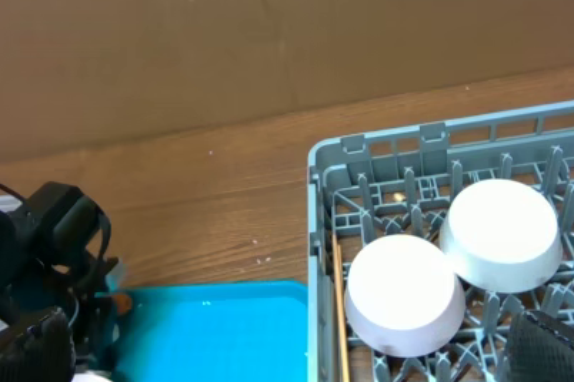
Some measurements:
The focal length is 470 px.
The white bowl at (403, 294) has a width of 107 mm.
The camera's distance to the teal tray comes out to 536 mm.
The camera's distance to the white bowl at (403, 294) comes out to 423 mm.
